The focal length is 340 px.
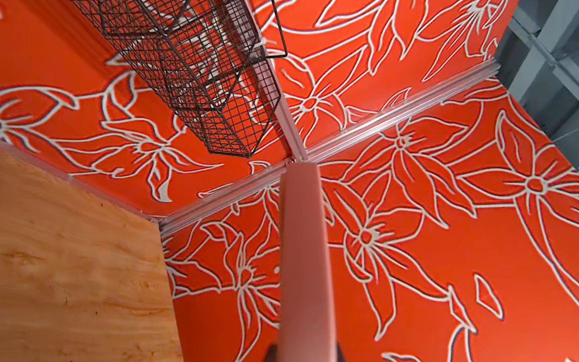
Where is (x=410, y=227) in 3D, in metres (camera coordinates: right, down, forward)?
(0.279, 0.098, 0.773)

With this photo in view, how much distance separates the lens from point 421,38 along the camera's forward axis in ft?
2.22

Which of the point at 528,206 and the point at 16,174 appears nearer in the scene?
the point at 16,174

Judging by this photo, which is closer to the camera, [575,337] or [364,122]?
[575,337]

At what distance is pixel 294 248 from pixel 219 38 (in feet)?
1.60

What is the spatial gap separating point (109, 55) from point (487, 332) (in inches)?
31.82

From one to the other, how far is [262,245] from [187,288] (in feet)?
0.68

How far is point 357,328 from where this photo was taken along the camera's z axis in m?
0.73

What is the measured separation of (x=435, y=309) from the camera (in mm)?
706

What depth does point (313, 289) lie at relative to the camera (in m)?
0.07

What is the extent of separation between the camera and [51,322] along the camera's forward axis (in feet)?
1.50

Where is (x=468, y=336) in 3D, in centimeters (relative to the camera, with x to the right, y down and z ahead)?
(35.8, 28.9, 67.5)

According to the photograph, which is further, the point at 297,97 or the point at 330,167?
the point at 330,167

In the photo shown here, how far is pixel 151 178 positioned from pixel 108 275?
21.0cm

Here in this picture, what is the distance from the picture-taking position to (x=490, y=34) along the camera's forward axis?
75.0cm

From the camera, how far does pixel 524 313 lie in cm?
66.6

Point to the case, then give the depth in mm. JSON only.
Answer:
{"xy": [305, 269], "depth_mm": 77}

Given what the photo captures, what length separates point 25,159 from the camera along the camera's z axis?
1.746 feet
